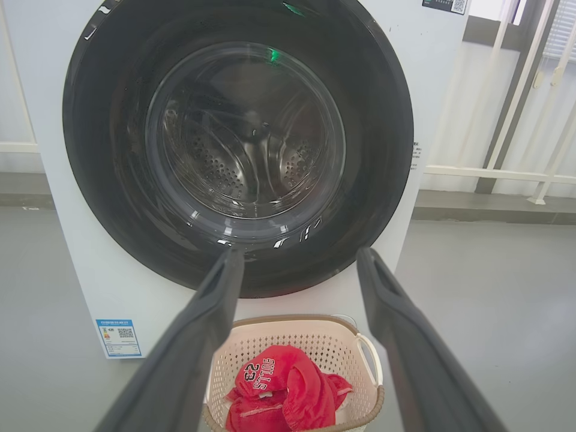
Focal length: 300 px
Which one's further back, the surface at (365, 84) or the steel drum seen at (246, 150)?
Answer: The steel drum seen at (246, 150).
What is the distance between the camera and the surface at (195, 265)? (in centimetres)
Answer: Around 49.7cm.
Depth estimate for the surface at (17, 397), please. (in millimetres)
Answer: Around 552mm.
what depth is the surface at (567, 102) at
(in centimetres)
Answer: Around 141.7cm.
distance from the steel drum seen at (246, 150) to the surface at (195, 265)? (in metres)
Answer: Around 0.208m.
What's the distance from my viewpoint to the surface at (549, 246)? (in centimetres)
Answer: Around 123.7cm.
